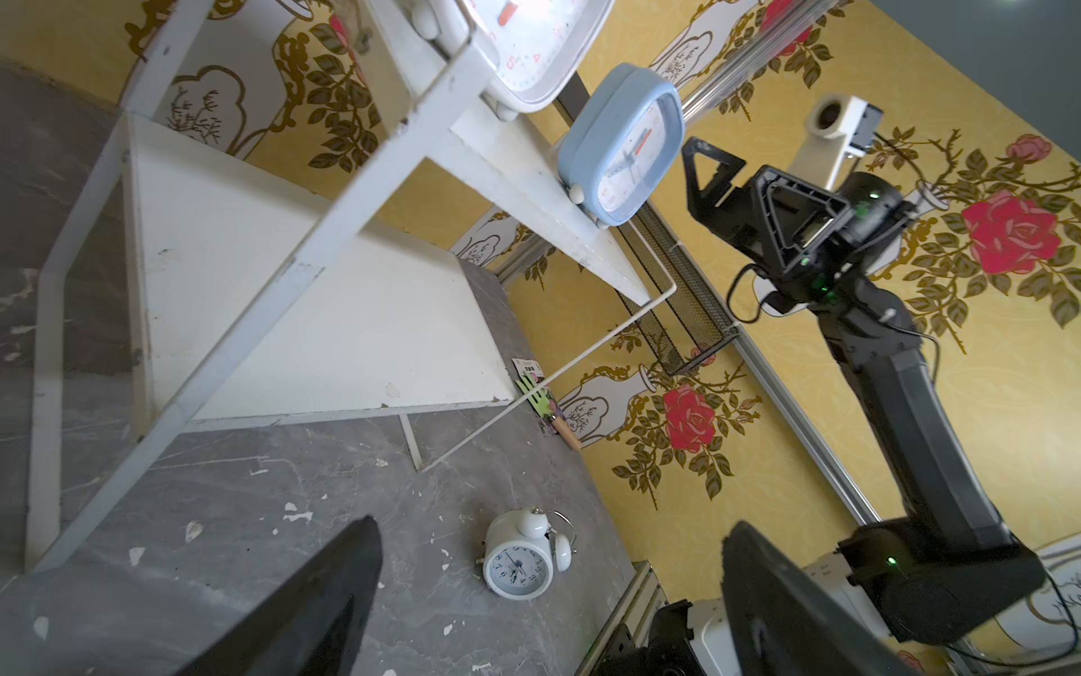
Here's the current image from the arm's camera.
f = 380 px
A helper must lay a rope straight from the camera to one object. Which requires the longest rope, the round white-faced clock at [527, 550] or the light blue clock at [625, 137]? The round white-faced clock
If the picture were flipped upside down, would the light blue clock at [625, 137] be above the round white-faced clock at [527, 550]? No
